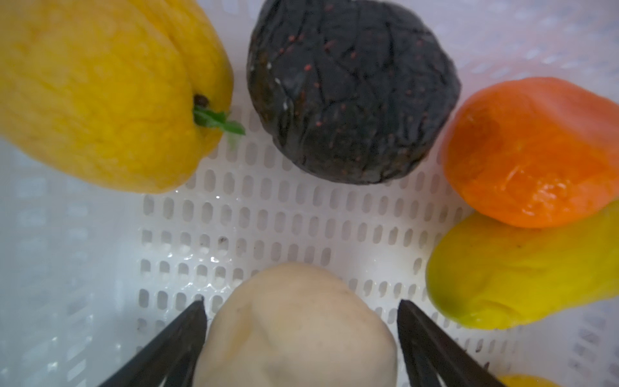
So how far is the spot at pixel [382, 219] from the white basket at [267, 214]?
6.6 centimetres.

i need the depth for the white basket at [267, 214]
11.8 centimetres.

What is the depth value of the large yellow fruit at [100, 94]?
4.8 centimetres.

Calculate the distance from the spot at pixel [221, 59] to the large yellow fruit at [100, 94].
3.7 centimetres.

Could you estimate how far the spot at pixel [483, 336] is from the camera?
14.4 centimetres.

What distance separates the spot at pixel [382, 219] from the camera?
12.5 centimetres.

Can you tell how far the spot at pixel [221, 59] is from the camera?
7.2 centimetres.

